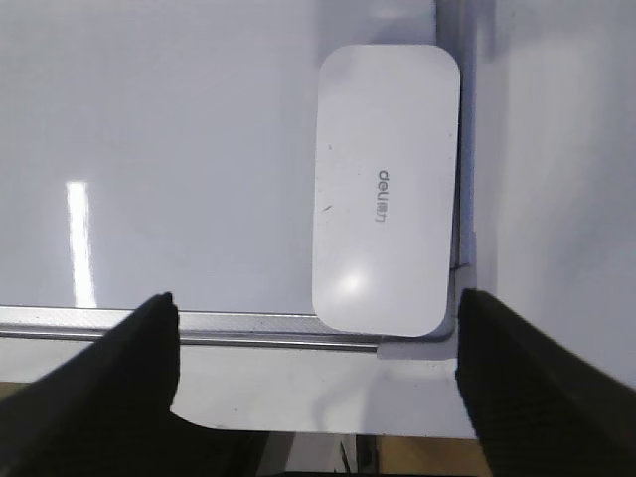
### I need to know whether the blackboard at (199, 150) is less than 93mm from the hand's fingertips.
no

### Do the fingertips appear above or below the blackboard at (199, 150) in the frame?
below

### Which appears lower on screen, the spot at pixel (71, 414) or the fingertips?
the spot at pixel (71, 414)

